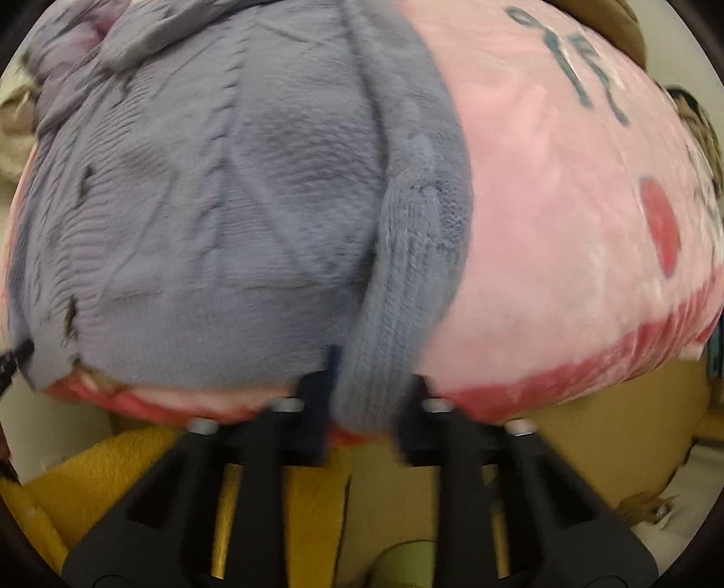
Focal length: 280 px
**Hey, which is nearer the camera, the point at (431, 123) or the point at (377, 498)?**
The point at (431, 123)

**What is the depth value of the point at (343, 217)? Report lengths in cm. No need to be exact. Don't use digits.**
Eleven centimetres

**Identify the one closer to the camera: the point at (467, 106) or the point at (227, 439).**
The point at (227, 439)

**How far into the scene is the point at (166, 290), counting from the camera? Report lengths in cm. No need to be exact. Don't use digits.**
Eleven centimetres

